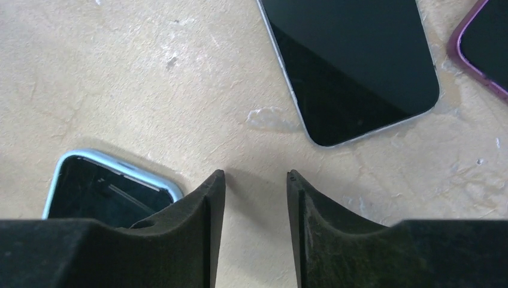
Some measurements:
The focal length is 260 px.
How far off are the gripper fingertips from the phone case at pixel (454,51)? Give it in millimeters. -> Around 119 millimeters.
